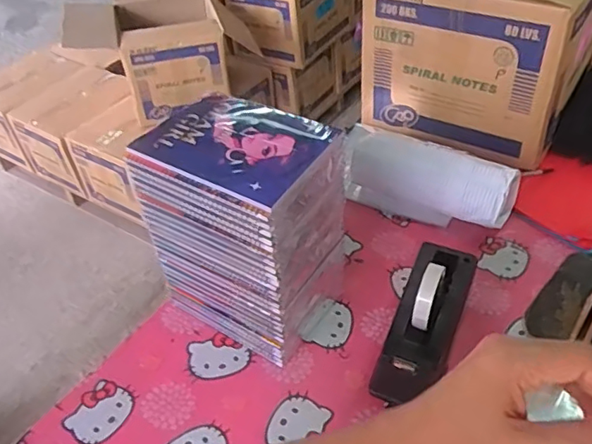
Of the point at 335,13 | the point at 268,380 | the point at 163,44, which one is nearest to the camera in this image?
the point at 268,380

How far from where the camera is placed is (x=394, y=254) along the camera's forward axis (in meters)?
0.887

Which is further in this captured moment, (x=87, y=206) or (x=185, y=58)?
(x=87, y=206)

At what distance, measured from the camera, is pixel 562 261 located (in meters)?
0.844

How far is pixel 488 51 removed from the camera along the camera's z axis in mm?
902

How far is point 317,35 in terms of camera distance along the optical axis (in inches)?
97.66

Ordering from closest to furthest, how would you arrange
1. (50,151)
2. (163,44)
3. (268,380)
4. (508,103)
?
(268,380) < (508,103) < (163,44) < (50,151)

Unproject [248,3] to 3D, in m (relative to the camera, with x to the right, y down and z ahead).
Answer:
(-0.207, -0.949, 2.432)

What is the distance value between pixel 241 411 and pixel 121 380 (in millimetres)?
172

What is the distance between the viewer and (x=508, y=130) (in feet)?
3.176

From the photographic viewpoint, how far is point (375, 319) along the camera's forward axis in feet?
2.598

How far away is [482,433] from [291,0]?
218.6 cm

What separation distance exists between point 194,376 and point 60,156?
5.860 ft

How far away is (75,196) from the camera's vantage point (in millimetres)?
2362

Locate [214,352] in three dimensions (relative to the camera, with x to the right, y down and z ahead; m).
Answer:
(-0.112, 0.179, 0.769)

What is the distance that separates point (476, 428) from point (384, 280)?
545 mm

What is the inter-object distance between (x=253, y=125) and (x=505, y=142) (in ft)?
1.808

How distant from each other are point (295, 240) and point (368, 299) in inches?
9.52

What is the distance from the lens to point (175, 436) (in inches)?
26.99

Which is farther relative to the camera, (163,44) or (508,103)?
(163,44)

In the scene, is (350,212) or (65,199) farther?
(65,199)

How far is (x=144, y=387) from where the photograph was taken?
73.6cm

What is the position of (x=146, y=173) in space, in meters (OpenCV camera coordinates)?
(-0.167, -0.055, 0.624)
